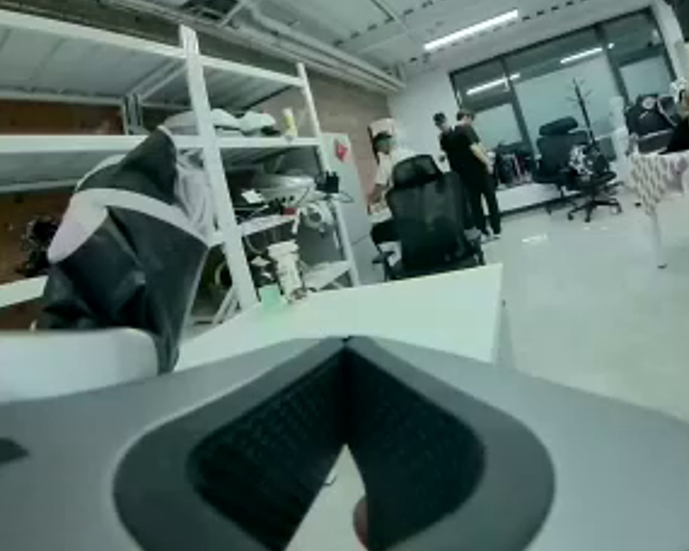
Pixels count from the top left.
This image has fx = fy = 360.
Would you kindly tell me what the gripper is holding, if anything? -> The gripper doesn't appear to be holding anything.
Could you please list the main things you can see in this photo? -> Shelves, office chairs, people, tables, windows, a gripper
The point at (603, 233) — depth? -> 3.06 meters.
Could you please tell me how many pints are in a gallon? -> Eight pints
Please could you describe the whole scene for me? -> This is an indoor workspace with a pale floor, white metal shelving on the left and a white tabletop in front of the gripper. Several people are in the background near black office chairs, with large windows behind them. A dark, draped item with a pale band is at the left.
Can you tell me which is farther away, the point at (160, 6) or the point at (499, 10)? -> The point at (499, 10).
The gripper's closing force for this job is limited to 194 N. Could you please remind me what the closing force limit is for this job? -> The closing force limit is 194 N.
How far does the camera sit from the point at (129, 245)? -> 0.14 meters.
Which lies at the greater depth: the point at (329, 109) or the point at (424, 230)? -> The point at (329, 109).
